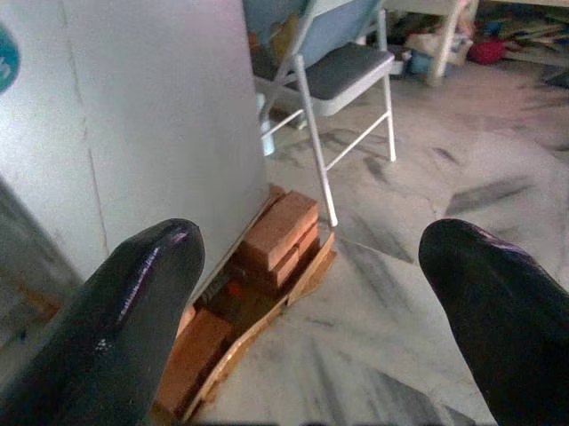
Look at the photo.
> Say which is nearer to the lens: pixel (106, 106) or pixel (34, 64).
pixel (34, 64)
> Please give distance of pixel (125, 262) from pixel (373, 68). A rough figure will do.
1059 millimetres
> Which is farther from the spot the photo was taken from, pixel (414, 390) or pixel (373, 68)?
pixel (373, 68)
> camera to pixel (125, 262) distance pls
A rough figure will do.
72 millimetres
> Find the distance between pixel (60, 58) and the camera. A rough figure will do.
375 millimetres
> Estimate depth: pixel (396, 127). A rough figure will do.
1492 millimetres
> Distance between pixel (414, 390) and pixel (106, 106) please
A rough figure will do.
793 millimetres
